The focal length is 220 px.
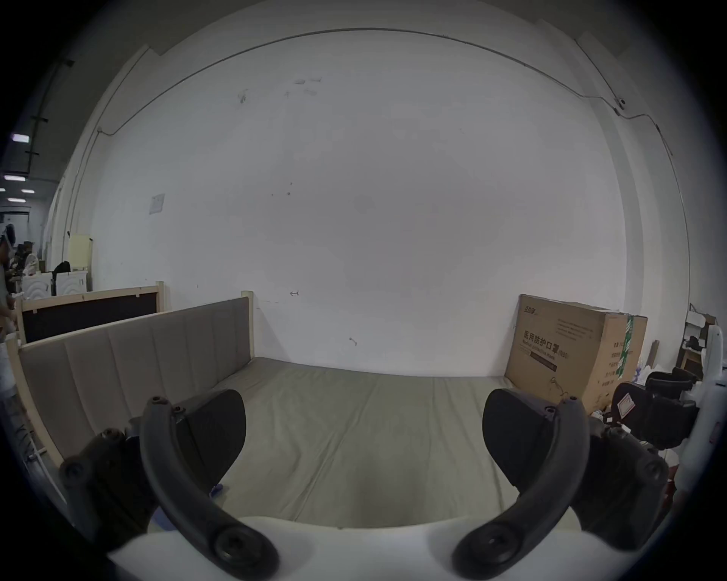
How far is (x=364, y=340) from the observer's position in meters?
1.094

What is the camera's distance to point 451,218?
3.308 ft

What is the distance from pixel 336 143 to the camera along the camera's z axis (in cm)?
101.0

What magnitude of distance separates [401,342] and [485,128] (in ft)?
4.570

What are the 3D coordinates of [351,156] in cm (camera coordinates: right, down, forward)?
(-6.5, -73.2, 101.2)

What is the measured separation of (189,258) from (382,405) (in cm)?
146.5

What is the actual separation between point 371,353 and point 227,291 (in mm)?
917

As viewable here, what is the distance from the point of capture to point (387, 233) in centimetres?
103.9

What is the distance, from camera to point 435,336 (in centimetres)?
106.9

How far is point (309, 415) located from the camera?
0.682m

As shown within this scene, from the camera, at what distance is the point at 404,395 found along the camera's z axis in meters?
0.878

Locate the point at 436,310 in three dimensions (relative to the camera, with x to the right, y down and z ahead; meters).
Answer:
(0.368, 0.098, 1.058)

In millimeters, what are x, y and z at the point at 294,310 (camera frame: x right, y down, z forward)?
(-371, 102, 1107)

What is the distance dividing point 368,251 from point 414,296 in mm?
320

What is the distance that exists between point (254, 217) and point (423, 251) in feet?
3.115

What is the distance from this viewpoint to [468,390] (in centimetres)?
91.1

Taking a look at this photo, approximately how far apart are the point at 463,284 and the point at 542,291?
555mm

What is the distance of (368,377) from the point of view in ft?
3.376
